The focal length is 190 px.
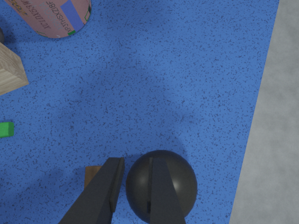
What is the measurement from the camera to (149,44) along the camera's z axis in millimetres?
214

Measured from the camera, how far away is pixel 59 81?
8.16 inches

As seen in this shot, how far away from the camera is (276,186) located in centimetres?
74.8

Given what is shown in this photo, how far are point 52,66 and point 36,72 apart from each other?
0.057 ft

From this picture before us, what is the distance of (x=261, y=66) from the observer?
0.204 m

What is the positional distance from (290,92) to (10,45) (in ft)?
3.276

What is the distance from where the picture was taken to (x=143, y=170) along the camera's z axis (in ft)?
0.443

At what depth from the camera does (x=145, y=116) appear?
0.195 m

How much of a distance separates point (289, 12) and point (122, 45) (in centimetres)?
110.0

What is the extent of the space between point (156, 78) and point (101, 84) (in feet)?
0.192

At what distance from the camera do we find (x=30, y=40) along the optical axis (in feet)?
0.722

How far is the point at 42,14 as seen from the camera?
0.591 feet

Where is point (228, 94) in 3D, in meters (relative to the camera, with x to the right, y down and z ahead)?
(0.082, -0.019, 0.198)

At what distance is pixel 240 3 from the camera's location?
22.4 cm

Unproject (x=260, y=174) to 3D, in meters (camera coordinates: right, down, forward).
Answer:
(0.454, 0.254, 0.761)

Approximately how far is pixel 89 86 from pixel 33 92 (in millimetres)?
58

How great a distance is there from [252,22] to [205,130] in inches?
5.49

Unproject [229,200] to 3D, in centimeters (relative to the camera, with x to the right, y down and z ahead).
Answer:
(7.4, 8.2, 17.4)
